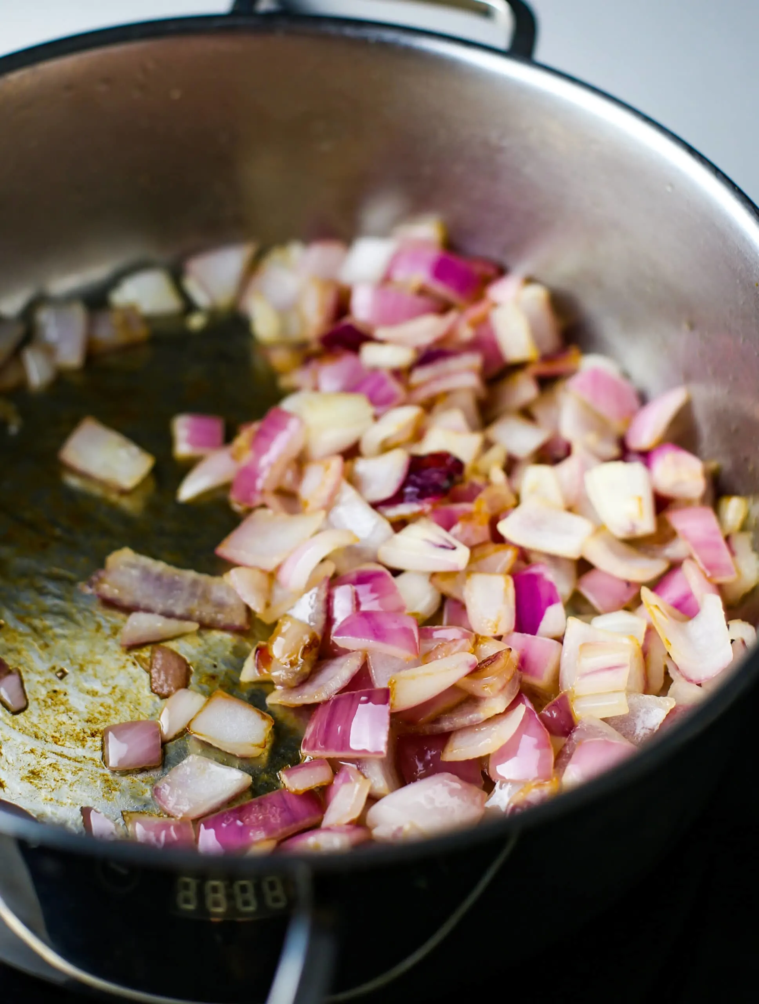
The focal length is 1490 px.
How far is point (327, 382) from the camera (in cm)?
39.7
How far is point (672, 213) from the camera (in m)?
0.363
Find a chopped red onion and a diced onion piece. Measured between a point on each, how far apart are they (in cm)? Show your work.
Chopped red onion: at (169, 592), depth ≈ 35.4 cm
Diced onion piece: at (259, 821), depth ≈ 30.8 cm
Offset in the image plane ≈ 5.1 cm
Depth offset = 35.4 − 30.8 = 4.6 cm
Distance = √(offset in the image plane² + depth offset²) = √(5.1² + 4.6²) = 6.9 cm
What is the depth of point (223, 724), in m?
0.328
